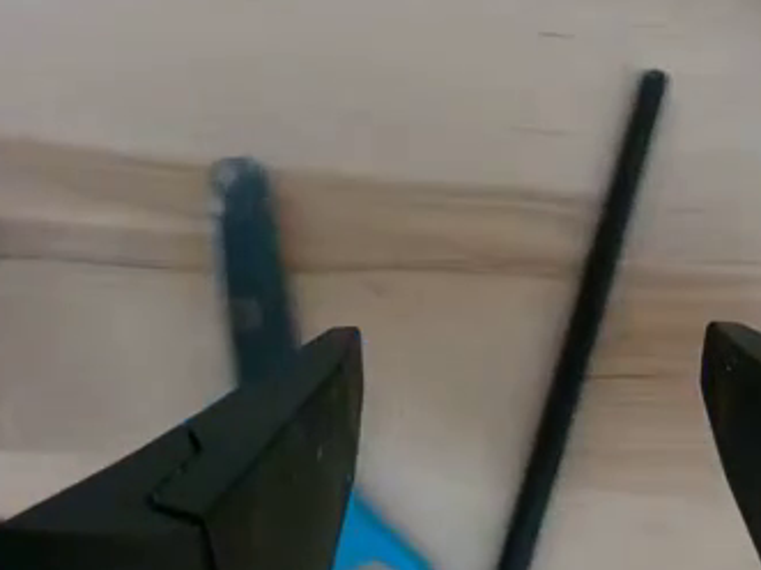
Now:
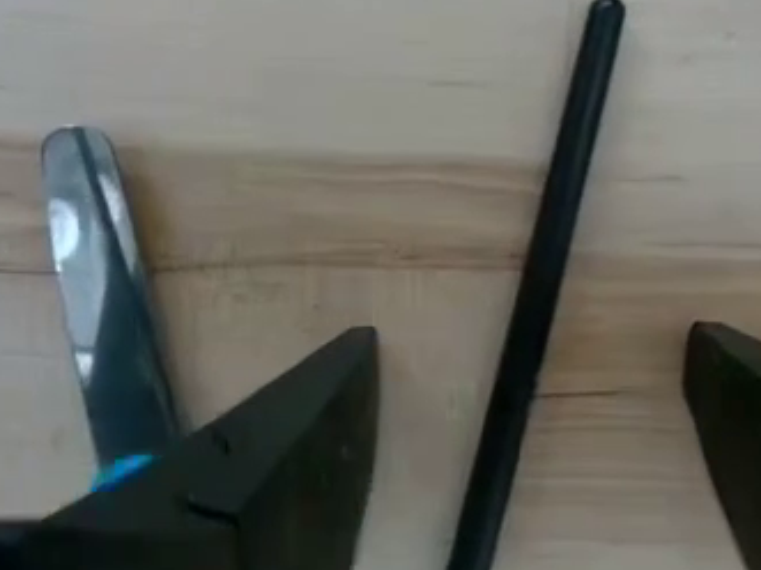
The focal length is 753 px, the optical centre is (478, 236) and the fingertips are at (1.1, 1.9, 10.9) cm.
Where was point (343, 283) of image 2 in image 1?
[438, 286]
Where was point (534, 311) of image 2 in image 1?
[588, 312]
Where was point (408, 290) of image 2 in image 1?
[489, 292]
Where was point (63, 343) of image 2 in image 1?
[212, 327]
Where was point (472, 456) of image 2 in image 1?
[536, 426]
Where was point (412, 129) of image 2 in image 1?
[498, 169]
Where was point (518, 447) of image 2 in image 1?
[570, 420]
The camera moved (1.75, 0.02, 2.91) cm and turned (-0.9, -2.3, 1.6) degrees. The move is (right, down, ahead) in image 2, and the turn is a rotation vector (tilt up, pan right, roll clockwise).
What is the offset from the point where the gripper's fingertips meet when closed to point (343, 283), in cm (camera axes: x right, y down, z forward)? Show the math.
Match in image 1: (438, 286)
Lens distortion: small
Without the rotation = (438, 286) rotated by (0.9, 2.3, -1.6) degrees = (470, 275)
Disparity in x = 470 - 343 = 127 px
Pixels from centre = 470 - 478 = -8 px
Depth = (focal length × move right - pixels from centre × move ahead) / disparity = (753 × 1.75 - (-8) × 2.91) / 127 = (1317.75 - (-23.28)) / 127 = 1341.03 / 127 = 10.6 cm
Right of the camera = (x - centre x) × depth / focal length = (343 - 478) × 10.6 / 753 = -1.9 cm
Down from the camera = (y - centre y) × depth / focal length = (283 - 236) × 10.6 / 753 = 0.7 cm
Offset = (right, down, depth) - fingertips = (-1.9, 0.7, 10.6) - (1.1, 1.9, 10.9) = (-3.0, -1.2, -0.3) cm
Between the fingers? maybe
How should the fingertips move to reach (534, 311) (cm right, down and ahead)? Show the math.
Match in image 1: (588, 312)
Lens distortion: small
Without the rotation = (588, 312) rotated by (0.9, 2.3, -1.6) degrees = (621, 297)
Disparity in x = 621 - 534 = 87 px
Pixels from centre = 621 - 478 = 143 px
Depth = (focal length × move right - pixels from centre × move ahead) / disparity = (753 × 1.75 - 143 × 2.91) / 87 = (1317.75 - 416.13) / 87 = 901.62 / 87 = 10.4 cm
Right of the camera = (x - centre x) × depth / focal length = (534 - 478) × 10.4 / 753 = 0.8 cm
Down from the camera = (y - centre y) × depth / focal length = (311 - 236) × 10.4 / 753 = 1.0 cm
Offset = (right, down, depth) - fingertips = (0.8, 1.0, 10.4) - (1.1, 1.9, 10.9) = (-0.3, -0.9, -0.5) cm
Between the fingers? yes
